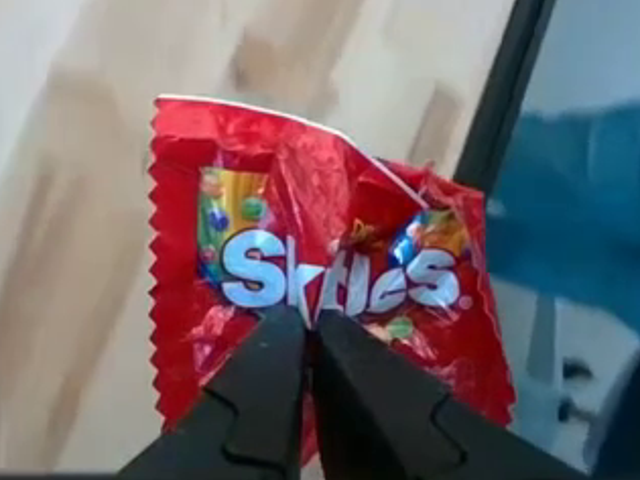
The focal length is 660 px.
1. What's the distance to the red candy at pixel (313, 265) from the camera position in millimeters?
Looks like 104 mm.
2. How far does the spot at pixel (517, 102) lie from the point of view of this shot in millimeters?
Close to 264 mm.
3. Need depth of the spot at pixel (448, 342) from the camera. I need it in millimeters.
Its depth is about 114 mm.
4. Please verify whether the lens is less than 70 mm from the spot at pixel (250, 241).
Nope
